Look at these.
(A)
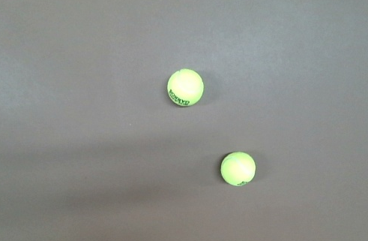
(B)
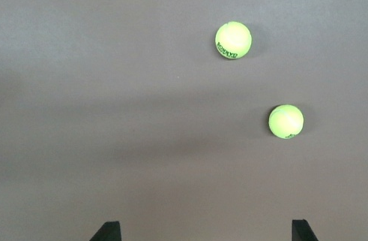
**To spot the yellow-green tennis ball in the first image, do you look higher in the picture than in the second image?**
No.

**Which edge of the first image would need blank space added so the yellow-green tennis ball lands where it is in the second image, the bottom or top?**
Bottom.

